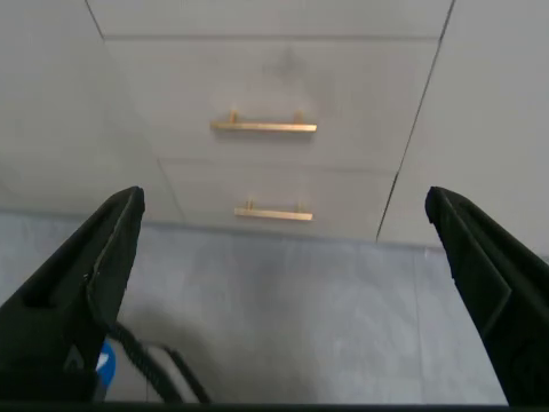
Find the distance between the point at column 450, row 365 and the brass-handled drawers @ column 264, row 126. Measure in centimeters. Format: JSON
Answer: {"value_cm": 58.8}
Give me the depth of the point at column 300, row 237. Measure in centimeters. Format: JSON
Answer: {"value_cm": 86.7}
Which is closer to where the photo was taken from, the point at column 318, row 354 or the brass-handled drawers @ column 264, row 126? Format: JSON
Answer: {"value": "brass-handled drawers @ column 264, row 126"}
